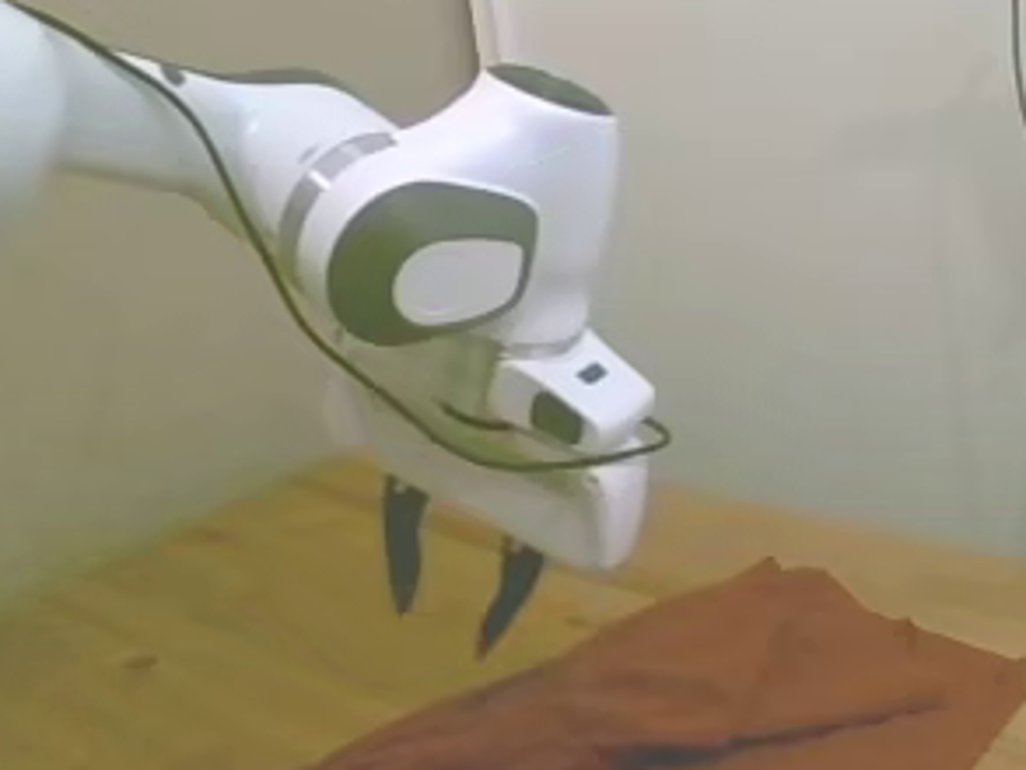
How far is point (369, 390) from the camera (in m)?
0.797
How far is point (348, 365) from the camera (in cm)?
79.6
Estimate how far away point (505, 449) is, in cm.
75.9
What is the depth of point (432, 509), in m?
0.820
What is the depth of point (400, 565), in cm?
82.6
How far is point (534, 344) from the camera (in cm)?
71.7
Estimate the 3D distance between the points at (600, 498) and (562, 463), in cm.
3.0
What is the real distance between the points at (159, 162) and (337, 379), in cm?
19.0
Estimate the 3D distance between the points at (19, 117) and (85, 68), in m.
0.120
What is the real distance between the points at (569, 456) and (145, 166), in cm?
25.9
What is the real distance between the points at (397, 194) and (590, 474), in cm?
19.3
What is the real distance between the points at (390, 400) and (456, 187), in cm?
19.4
